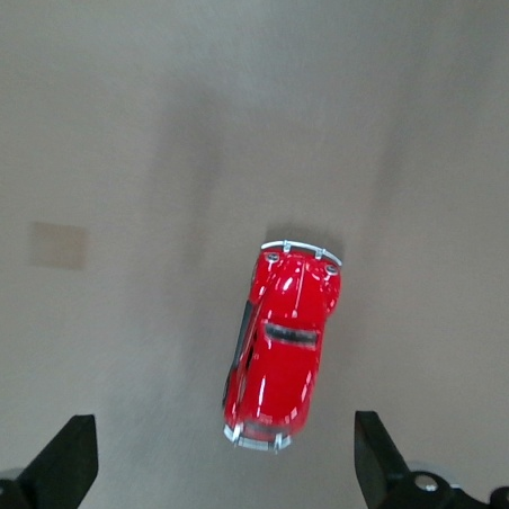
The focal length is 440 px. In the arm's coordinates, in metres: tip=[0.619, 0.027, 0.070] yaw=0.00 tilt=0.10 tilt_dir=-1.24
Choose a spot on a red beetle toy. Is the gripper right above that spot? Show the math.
Red beetle toy: at (280, 345)
Where the gripper would land: (231, 352)
Error right in the picture: about 0.024 m
Error up in the picture: about 0.012 m
Picture right, in the arm's axes = (cos(yaw), sin(yaw)) = (cos(0.00), sin(0.00)) = (1.000, 0.000)
Picture up, in the arm's axes = (-sin(yaw), cos(yaw)) = (0.000, 1.000)
Move = error right * picture right + error up * picture up = 0.024 * (1.000, 0.000) + 0.012 * (0.000, 1.000) = (0.024, 0.012) m
Goal = tip + move = (0.619, 0.027) + (0.024, 0.012) = (0.643, 0.039) m
Length of the move = sqrt(0.024^2 + 0.012^2) = 0.027 m
Lined up (within 0.02 m)? 0.027 >= 0.02, so no
